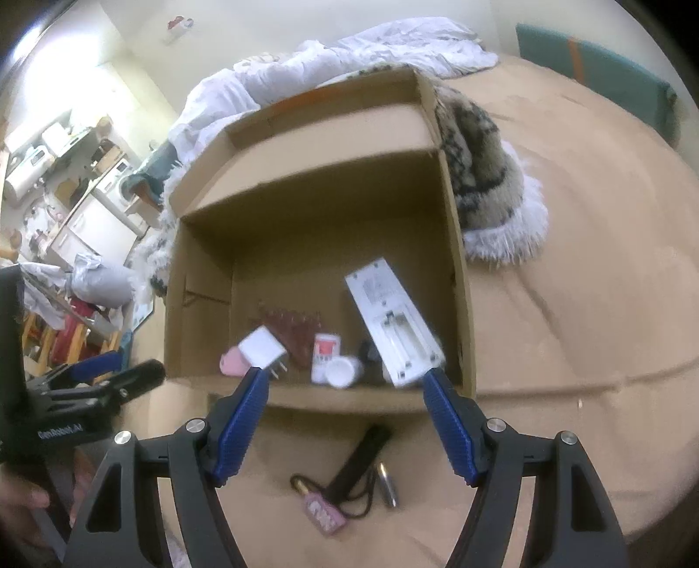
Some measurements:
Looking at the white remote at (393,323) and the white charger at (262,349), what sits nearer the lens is the white remote.
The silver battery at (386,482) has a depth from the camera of 19.6 cm.
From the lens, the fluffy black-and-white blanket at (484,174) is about 27.9 cm away.
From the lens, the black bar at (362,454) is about 21.4 cm away.
